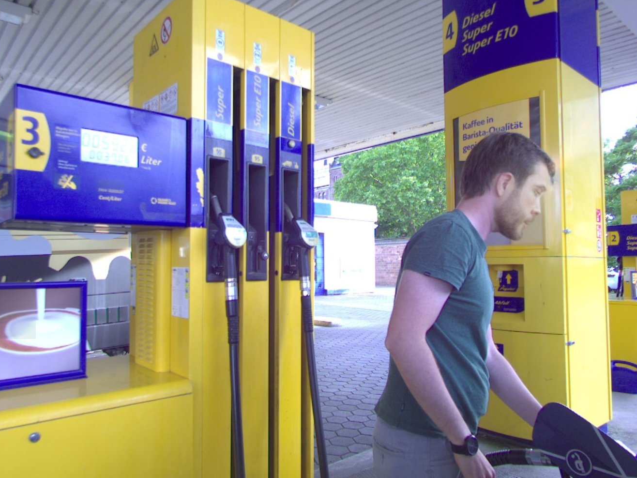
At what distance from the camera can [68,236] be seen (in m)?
4.78

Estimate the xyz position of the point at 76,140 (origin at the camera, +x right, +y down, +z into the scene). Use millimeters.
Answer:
(-708, -277, 1363)

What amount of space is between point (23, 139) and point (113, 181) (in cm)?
28

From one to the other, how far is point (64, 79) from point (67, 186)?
288mm

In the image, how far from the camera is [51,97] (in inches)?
50.7

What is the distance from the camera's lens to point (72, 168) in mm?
1132

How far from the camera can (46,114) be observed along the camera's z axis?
51.8 inches

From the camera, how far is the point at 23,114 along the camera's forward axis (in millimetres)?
1228

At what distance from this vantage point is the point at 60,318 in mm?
4705

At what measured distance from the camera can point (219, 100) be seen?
1894mm

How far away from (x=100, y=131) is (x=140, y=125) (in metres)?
0.15

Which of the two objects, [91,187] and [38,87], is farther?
[91,187]

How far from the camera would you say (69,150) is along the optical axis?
117 centimetres

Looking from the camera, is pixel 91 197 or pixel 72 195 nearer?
pixel 72 195

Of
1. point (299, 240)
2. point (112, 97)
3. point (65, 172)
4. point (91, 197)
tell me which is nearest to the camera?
point (65, 172)

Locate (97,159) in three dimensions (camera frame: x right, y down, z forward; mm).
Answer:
(-675, -236, 1428)

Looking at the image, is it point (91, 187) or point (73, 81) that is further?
point (91, 187)

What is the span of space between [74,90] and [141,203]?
318 millimetres

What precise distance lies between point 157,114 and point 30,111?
1.14 ft

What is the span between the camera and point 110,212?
1420 millimetres

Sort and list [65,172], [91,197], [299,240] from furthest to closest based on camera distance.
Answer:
1. [299,240]
2. [91,197]
3. [65,172]

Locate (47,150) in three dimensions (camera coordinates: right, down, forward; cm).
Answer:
(-73, -23, 125)

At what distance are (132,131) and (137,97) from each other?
97 millimetres
